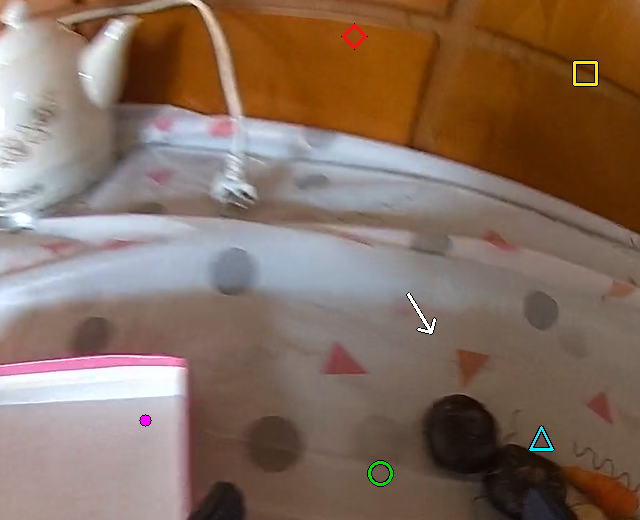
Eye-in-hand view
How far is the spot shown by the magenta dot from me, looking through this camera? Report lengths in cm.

19 centimeters

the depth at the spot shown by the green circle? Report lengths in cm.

19 centimeters

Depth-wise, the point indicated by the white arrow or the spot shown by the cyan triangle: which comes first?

The spot shown by the cyan triangle

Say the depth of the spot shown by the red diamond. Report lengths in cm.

34 centimeters

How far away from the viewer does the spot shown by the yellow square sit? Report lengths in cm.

30 centimeters

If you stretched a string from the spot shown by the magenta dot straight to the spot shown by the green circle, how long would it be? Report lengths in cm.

12 centimeters

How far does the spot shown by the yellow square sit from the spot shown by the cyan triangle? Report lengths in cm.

31 centimeters

